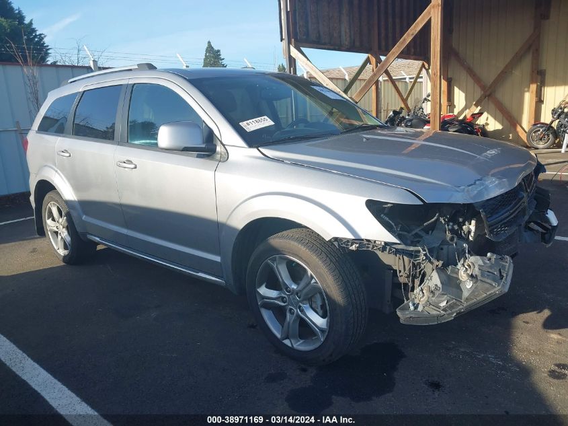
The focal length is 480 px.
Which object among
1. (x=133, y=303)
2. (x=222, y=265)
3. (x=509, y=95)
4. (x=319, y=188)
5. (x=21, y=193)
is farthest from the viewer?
(x=509, y=95)

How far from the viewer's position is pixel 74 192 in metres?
4.54

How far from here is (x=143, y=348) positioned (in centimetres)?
327

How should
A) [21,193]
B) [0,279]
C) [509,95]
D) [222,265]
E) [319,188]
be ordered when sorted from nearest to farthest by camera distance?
[319,188] → [222,265] → [0,279] → [21,193] → [509,95]

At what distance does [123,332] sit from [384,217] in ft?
7.10

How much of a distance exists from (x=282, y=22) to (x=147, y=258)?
22.9 ft

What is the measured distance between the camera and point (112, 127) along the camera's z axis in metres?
4.07

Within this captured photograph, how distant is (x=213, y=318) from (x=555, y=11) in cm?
1166

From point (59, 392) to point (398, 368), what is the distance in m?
2.01

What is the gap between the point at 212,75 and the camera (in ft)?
12.3

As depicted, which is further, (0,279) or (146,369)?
(0,279)

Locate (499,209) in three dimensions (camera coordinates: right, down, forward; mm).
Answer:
(1270, -20, 2836)

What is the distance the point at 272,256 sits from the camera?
2920 millimetres

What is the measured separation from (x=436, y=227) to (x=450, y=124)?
9534 millimetres

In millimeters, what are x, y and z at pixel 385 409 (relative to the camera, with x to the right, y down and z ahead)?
(527, 1019, 2492)

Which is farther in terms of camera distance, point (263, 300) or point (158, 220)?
point (158, 220)

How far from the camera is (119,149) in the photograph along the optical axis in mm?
3916

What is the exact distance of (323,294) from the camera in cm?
276

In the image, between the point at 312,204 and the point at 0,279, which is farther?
the point at 0,279

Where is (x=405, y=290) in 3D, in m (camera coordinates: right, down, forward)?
(0.68, 0.44, 2.70)

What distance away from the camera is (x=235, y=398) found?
2656mm

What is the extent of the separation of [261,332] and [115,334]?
1.10m

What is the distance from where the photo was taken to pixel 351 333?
2.69 metres
